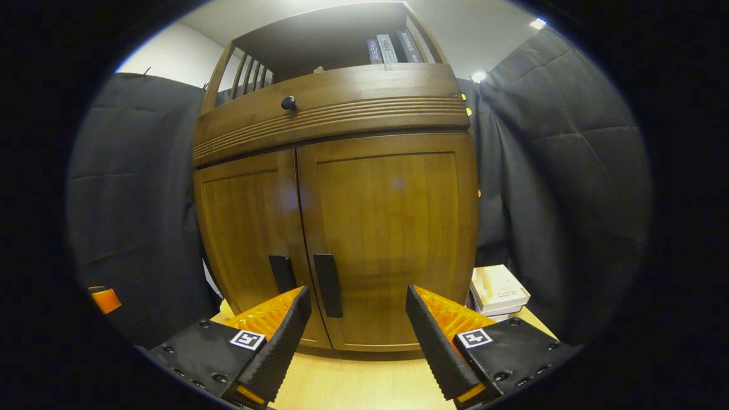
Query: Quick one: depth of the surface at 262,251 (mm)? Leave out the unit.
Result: 328
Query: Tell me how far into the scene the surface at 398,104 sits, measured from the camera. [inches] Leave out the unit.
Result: 10.5
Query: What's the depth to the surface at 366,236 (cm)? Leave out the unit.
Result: 29.7
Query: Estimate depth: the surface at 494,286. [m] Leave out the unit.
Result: 0.503
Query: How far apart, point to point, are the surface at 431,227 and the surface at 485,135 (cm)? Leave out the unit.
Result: 104.6
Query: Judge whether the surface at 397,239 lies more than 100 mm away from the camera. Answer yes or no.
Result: yes
